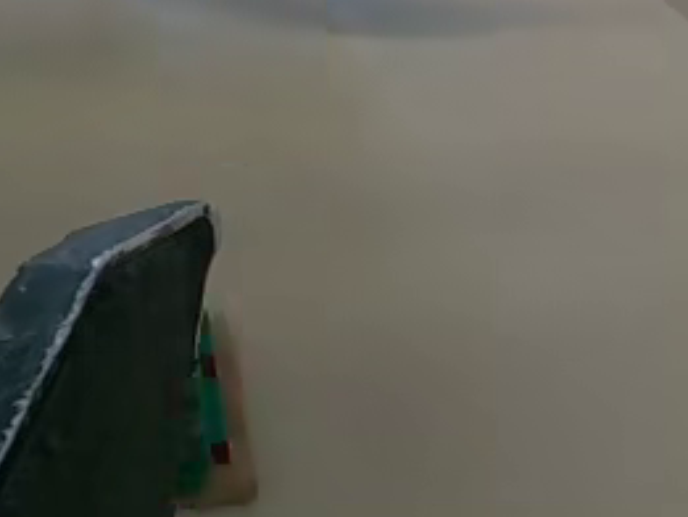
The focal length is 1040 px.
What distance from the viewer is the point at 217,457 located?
9.39 inches

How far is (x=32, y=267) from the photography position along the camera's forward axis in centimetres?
8.3

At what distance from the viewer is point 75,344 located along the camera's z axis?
0.07 m

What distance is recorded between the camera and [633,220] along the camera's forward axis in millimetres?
333

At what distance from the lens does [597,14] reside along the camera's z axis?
0.43 m

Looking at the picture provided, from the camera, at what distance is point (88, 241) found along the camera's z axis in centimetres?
8.8

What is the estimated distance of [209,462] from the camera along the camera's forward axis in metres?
0.24
